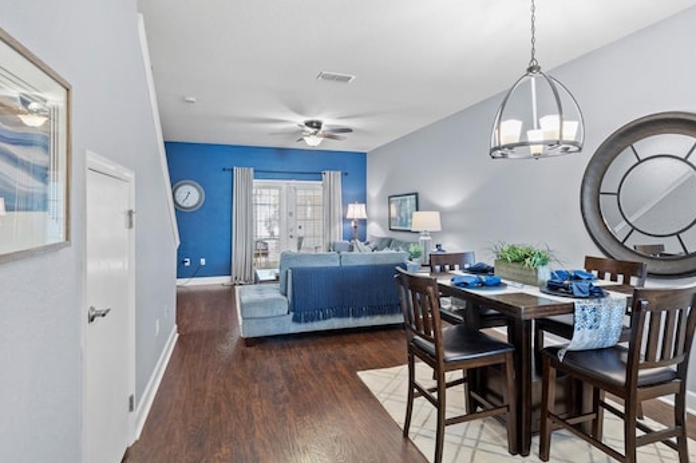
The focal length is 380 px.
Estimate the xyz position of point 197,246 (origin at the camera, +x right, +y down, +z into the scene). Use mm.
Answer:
(-2892, 280, 7477)

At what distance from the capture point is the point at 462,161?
5.14 meters

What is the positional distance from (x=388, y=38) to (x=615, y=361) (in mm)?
2715

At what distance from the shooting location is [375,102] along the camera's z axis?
191 inches

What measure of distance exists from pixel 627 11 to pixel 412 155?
402 cm

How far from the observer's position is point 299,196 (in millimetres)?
8175

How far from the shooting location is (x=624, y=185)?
3044mm

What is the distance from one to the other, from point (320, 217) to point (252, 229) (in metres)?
1.48

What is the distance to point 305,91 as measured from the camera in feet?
14.4

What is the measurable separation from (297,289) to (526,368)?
7.90 feet

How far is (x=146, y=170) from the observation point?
2.75 m

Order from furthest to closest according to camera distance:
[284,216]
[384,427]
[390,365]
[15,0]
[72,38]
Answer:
[284,216] → [390,365] → [384,427] → [72,38] → [15,0]

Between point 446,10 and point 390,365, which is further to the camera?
point 390,365

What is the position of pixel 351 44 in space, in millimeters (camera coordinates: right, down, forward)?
(30, -1600, 3211)

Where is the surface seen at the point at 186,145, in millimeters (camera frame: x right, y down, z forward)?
(-3070, -1660, 7326)

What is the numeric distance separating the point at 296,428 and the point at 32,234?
75.2 inches

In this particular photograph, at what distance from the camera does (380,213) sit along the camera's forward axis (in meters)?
7.92

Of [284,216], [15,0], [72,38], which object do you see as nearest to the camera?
[15,0]

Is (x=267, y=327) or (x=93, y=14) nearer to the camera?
(x=93, y=14)

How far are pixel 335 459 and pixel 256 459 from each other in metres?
0.44

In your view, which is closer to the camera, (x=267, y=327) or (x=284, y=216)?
(x=267, y=327)

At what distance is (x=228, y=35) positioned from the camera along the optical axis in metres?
3.04

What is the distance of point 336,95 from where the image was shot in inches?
179
